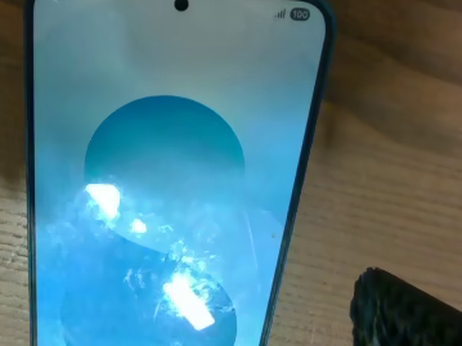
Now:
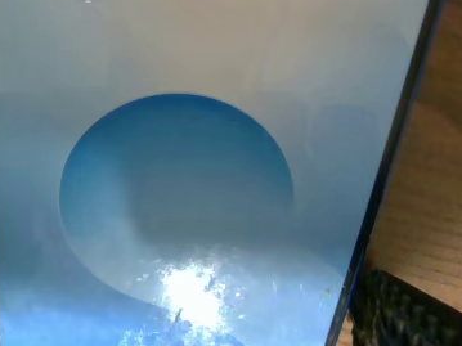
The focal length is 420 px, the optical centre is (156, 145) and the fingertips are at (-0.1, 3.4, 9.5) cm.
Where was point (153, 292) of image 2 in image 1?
[148, 239]
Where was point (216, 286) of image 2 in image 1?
[193, 233]
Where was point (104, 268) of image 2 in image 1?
[114, 220]
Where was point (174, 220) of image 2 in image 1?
[163, 184]
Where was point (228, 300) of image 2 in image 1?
[202, 244]
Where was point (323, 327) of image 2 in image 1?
[271, 264]
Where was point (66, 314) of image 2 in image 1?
[86, 257]
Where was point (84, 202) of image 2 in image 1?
[101, 170]
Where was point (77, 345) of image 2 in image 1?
[94, 283]
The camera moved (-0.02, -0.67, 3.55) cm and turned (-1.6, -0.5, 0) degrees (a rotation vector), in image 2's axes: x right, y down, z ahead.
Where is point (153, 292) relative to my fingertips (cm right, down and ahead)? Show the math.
Same point in image 1: (148, 239)
Lens distortion: small
Corrected for the turn = (148, 239) rotated by (1.6, 0.5, 0) degrees = (152, 227)
Parallax in y = 227 - 292 = -65 px
Pixels from centre = 227 - 145 = 82 px
Depth = (focal length · move down - pixels from centre · move ahead) / parallax = (420 · (-0.67) - 82 · 3.55) / (-65) = (-281.4 - 291.1) / (-65) = -572.5 / (-65) = 8.8 cm
Right of the camera = (x - centre x) · depth / focal length = (153 - 156) · 8.8 / 420 = -0.1 cm
Down from the camera = (y - centre y) · depth / focal length = (292 - 145) · 8.8 / 420 = 3.1 cm
From the fingertips = (right, down, depth) - fingertips = (-0.1, 3.1, 8.8) - (-0.1, 3.4, 9.5) = (0.0, -0.3, -0.7) cm
Between the fingers? yes
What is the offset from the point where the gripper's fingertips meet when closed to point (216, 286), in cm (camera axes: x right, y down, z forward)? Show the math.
Same point in image 1: (193, 233)
Lens distortion: small
Corrected for the turn = (193, 233) rotated by (1.6, 0.5, 0) degrees = (196, 221)
Parallax in y = 221 - 286 = -65 px
Pixels from centre = 221 - 145 = 76 px
Depth = (focal length · move down - pixels from centre · move ahead) / parallax = (420 · (-0.67) - 76 · 3.55) / (-65) = (-281.4 - 269.8) / (-65) = -551.2 / (-65) = 8.5 cm
Right of the camera = (x - centre x) · depth / focal length = (216 - 156) · 8.5 / 420 = 1.2 cm
Down from the camera = (y - centre y) · depth / focal length = (286 - 145) · 8.5 / 420 = 2.9 cm
From the fingertips = (right, down, depth) - fingertips = (1.2, 2.9, 8.5) - (-0.1, 3.4, 9.5) = (1.3, -0.5, -1.0) cm
Between the fingers? yes
